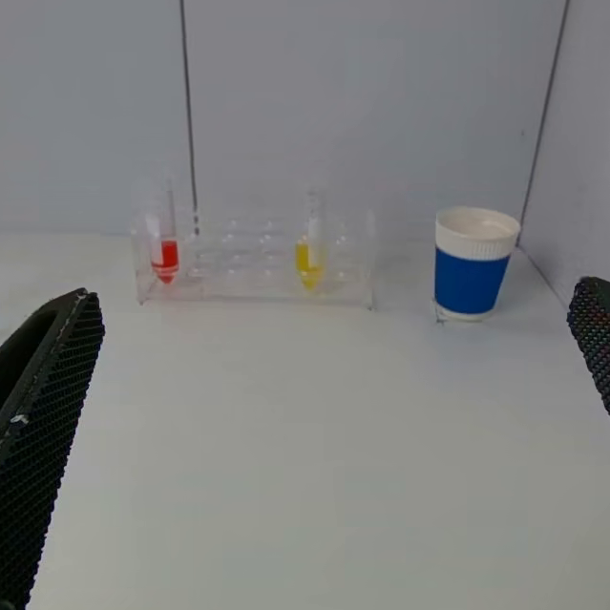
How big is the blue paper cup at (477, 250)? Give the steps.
Actual size ≈ 10.9 cm
Edge pixels: (476, 320), (478, 208)
Apparent size = sqrt((478 - 476)^2 + (320 - 208)^2) = 112 px
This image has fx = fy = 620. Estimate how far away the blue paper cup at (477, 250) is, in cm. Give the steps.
Distance from the camera = focal length * actual size / apparent size = 620 * 10.9 / 112 = 60.3 cm
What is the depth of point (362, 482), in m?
0.414
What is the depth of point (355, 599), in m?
0.339
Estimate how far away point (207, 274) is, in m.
0.639
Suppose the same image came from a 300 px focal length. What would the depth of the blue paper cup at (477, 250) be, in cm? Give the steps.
Distance from the camera = focal length * actual size / apparent size = 300 * 10.9 / 112 = 29.2 cm
